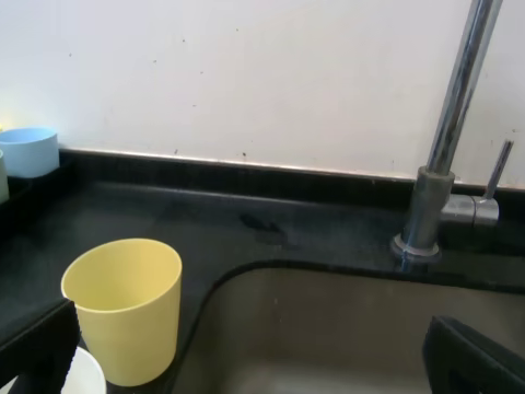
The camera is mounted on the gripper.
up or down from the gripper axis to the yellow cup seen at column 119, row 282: Down
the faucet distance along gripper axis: 10.3 inches
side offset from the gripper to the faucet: Right by 7.6 inches
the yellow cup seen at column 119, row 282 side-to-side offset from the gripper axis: Left by 4.1 inches
